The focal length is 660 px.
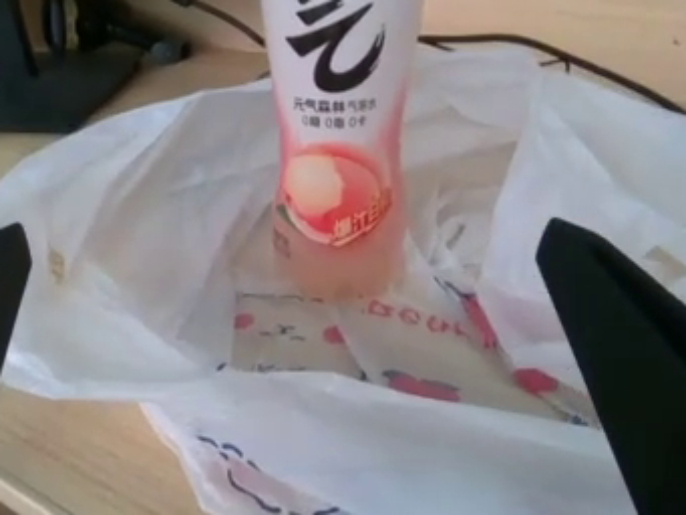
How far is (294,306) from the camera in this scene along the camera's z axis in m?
0.340

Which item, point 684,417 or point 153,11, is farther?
point 153,11

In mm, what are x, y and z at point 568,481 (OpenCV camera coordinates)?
(70, 71, 217)

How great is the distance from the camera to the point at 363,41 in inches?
10.53

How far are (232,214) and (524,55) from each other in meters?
0.179

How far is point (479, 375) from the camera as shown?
30.5cm

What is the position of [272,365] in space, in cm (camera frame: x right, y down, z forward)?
(-3.3, 5.0, 30.3)

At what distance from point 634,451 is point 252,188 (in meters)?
0.308

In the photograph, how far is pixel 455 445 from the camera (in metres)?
0.221

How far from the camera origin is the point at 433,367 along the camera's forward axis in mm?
307

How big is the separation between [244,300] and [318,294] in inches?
1.53

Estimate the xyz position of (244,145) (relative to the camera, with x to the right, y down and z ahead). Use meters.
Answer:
(-0.056, -0.063, 0.367)

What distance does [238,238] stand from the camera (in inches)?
14.64

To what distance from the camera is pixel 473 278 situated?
0.351m

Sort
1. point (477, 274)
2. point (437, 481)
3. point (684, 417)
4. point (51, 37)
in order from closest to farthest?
point (684, 417), point (437, 481), point (477, 274), point (51, 37)

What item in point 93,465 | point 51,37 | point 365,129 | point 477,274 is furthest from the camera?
point 51,37

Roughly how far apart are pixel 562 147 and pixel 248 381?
204 mm

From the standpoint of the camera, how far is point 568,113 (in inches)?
13.89

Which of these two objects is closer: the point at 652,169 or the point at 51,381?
the point at 51,381

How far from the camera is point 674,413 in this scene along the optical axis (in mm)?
89

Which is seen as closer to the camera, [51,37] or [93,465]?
[93,465]

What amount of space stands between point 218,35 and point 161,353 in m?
0.529

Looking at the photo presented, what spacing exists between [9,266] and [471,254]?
28.8 cm
